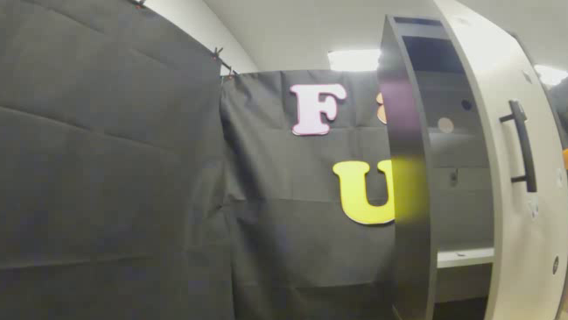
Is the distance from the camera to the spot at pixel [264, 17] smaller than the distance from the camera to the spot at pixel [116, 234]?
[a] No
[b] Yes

[a]

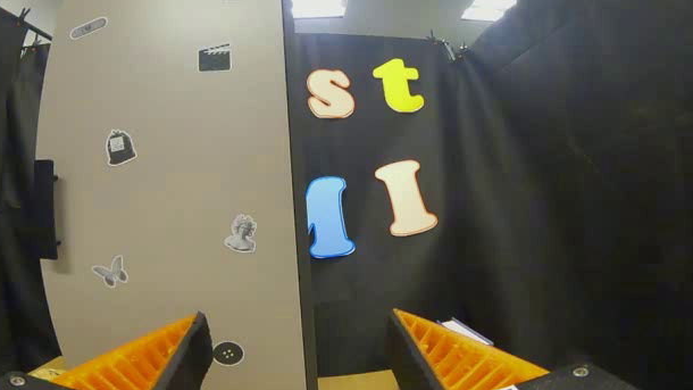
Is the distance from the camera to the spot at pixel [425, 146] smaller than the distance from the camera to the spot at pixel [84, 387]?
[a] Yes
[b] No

[b]

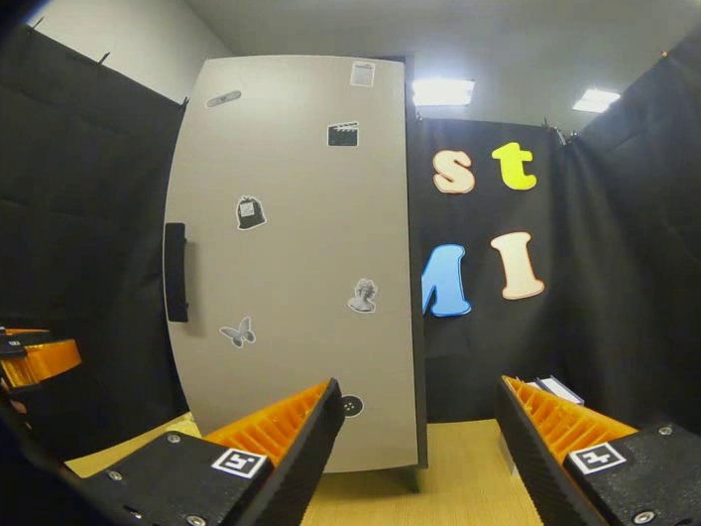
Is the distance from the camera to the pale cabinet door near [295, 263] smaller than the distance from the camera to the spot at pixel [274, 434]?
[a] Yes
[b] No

[b]

